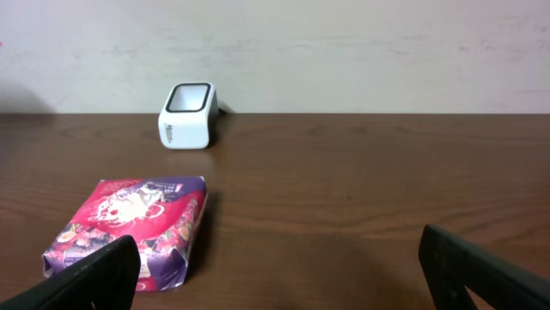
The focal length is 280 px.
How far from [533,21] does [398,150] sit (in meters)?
0.321

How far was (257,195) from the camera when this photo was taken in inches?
14.99

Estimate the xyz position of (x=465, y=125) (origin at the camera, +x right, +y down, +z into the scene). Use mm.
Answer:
(365, -54, 523)

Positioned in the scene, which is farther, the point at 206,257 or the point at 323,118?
the point at 323,118

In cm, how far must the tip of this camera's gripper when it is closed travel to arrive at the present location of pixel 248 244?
22.5

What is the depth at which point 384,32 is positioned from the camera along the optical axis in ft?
1.653

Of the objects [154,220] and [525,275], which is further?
[154,220]

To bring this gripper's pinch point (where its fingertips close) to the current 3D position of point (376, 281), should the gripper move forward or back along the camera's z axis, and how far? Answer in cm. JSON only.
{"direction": "forward", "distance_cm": 16.9}

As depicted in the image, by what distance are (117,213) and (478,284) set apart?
29.5 centimetres

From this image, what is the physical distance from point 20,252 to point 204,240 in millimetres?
210

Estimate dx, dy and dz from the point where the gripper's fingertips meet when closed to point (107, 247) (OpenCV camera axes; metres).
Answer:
(-0.048, -0.007, -0.013)

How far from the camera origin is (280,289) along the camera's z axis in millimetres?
262

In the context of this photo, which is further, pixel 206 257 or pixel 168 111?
pixel 168 111

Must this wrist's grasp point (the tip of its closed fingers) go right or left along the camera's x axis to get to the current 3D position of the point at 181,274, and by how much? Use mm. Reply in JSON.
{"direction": "left", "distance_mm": 85}

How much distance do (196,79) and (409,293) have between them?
52.6 centimetres

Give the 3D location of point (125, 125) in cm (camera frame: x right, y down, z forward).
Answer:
(-31.9, -6.2, 60.0)

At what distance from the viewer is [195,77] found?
1.930 ft

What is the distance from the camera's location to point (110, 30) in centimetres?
55.7

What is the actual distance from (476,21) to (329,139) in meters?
0.325

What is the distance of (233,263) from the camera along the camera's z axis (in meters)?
0.289

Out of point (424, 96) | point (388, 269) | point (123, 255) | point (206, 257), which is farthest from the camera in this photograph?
point (424, 96)

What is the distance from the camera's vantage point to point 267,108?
607 mm

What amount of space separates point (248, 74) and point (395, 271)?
1.453ft

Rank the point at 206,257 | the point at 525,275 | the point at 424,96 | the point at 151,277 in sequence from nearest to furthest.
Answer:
the point at 525,275 → the point at 151,277 → the point at 206,257 → the point at 424,96

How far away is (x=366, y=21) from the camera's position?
498 mm

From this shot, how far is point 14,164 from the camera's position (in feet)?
1.573

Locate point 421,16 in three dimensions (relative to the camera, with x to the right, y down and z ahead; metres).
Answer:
(0.262, -0.240, 0.485)
